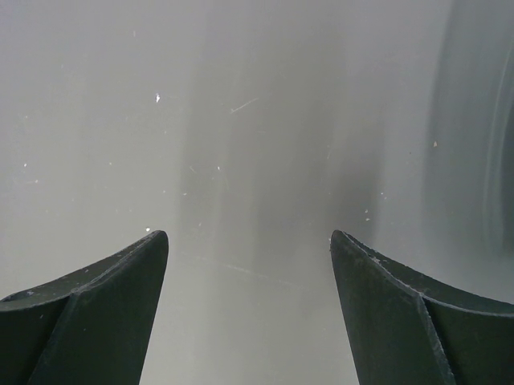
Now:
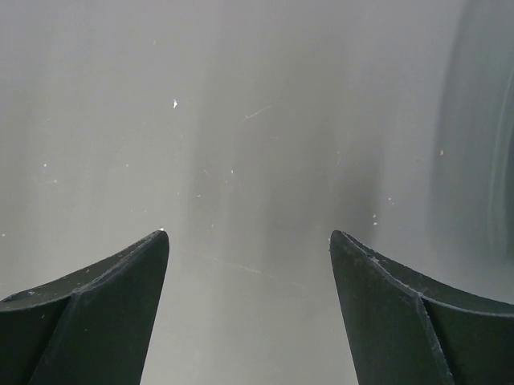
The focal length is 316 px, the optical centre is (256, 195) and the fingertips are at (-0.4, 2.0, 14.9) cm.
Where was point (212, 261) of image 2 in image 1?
[203, 261]
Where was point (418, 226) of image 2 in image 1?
[413, 222]
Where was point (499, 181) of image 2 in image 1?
[495, 174]
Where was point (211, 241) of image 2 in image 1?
[202, 240]
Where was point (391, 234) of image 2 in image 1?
[386, 231]
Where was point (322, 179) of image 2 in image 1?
[314, 175]
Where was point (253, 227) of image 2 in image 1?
[244, 226]
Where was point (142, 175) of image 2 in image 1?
[127, 173]
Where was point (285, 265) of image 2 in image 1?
[278, 264]
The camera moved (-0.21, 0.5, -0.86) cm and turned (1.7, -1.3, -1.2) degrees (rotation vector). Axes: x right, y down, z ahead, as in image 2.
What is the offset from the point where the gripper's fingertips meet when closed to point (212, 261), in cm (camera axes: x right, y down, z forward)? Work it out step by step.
Same point in image 1: (203, 261)
Lens distortion: small
With the camera's turn undone = (203, 261) rotated by (-1.7, 1.3, 1.2) degrees = (209, 270)
Disparity in y = 270 - 261 = 9 px, too small to triangulate
Depth by eye: about 24.9 cm
Right of the camera = (x - centre x) * depth / focal length = (212 - 256) * 24.9 / 316 = -3.5 cm
Down from the camera = (y - centre y) * depth / focal length = (261 - 195) * 24.9 / 316 = 5.2 cm
Offset = (right, down, depth) - fingertips = (-3.5, 5.2, 24.9) - (-0.4, 2.0, 14.9) = (-3.1, 3.2, 10.0) cm
Would the fingertips close on that exact spot? no
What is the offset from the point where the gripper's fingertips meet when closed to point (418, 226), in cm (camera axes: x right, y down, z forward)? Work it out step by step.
Same point in image 1: (413, 222)
Lens distortion: small
With the camera's turn undone = (413, 222) rotated by (-1.7, 1.3, 1.2) degrees = (422, 235)
Disparity in y = 235 - 226 = 9 px, too small to triangulate
Depth by eye: about 20.3 cm
Right of the camera = (x - centre x) * depth / focal length = (418 - 256) * 20.3 / 316 = 10.4 cm
Down from the camera = (y - centre y) * depth / focal length = (226 - 195) * 20.3 / 316 = 2.0 cm
Offset = (right, down, depth) - fingertips = (10.4, 2.0, 20.3) - (-0.4, 2.0, 14.9) = (10.8, 0.0, 5.4) cm
Would the fingertips close on that exact spot? no
